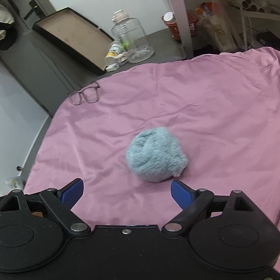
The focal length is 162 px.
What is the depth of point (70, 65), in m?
0.61
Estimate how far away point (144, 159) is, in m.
0.21
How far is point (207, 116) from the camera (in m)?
0.27
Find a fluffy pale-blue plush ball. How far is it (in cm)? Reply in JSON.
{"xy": [156, 157], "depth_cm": 20.5}
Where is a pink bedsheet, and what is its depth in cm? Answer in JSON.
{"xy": [208, 112], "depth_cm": 27.2}
